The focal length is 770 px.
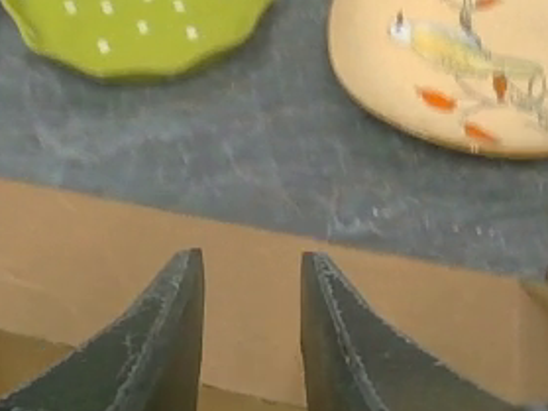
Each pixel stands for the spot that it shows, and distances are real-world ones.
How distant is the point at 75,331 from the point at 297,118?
295mm

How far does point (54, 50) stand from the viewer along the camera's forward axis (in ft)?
1.661

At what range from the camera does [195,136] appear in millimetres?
484

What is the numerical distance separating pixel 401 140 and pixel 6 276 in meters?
0.305

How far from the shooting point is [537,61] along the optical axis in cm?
50.3

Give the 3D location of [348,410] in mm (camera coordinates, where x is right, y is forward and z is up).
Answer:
(9, 90, -23)

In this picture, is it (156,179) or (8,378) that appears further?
(156,179)

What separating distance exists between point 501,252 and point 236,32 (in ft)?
0.736

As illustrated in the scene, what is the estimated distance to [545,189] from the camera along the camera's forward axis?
46.4 cm

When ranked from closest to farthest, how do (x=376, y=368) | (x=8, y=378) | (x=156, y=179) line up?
1. (x=376, y=368)
2. (x=8, y=378)
3. (x=156, y=179)

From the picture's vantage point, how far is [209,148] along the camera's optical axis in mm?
479

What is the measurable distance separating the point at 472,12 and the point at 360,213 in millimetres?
178

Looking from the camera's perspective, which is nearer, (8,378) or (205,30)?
(8,378)

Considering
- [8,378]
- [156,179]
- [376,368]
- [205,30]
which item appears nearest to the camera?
[376,368]

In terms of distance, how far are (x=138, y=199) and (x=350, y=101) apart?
15.1 centimetres

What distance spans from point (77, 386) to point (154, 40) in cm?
45.2

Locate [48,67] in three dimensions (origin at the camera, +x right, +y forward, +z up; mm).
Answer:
(-153, 513, 93)

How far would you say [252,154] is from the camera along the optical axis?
1.567ft

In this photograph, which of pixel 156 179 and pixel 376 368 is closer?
pixel 376 368

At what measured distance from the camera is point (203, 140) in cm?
48.3

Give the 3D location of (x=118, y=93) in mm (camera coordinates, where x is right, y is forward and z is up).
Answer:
(-102, 502, 74)

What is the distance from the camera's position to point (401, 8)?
20.73 inches

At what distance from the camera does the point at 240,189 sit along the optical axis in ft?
1.522
